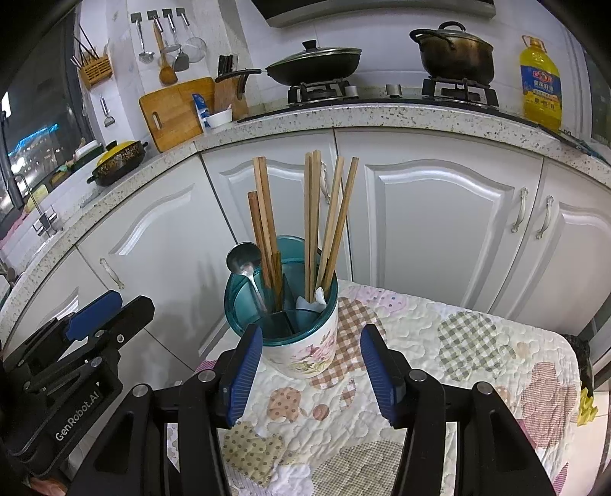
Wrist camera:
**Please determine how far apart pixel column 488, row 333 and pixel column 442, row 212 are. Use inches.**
approximately 11.0 inches

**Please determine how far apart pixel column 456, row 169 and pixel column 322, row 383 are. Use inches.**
approximately 17.1 inches

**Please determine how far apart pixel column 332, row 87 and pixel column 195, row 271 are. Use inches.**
approximately 30.1 inches

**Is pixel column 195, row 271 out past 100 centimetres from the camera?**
no

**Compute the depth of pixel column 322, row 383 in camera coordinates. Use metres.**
approximately 0.270 metres

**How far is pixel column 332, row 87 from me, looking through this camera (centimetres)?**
approximately 59.7 centimetres

